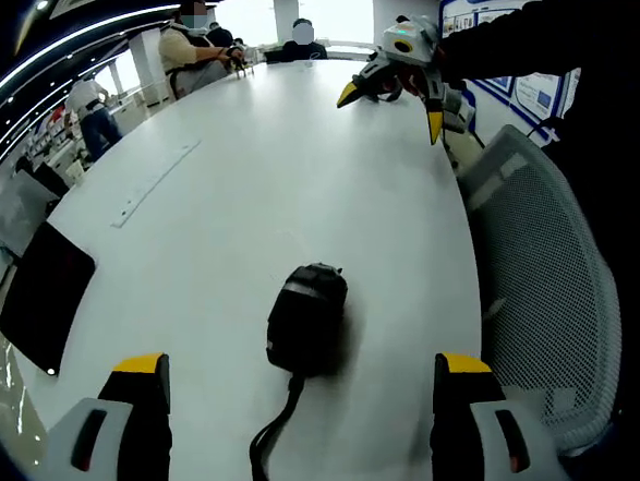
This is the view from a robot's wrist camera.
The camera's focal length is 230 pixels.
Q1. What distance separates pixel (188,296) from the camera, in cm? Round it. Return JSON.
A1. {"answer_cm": 24}

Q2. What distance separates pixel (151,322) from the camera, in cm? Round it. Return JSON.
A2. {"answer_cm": 22}

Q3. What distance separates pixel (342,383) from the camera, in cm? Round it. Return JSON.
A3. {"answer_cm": 18}

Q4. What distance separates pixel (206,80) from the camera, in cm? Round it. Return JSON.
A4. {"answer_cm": 107}

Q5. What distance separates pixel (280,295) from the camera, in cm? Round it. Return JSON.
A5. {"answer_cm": 15}

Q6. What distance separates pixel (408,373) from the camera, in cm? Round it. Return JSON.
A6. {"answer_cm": 19}

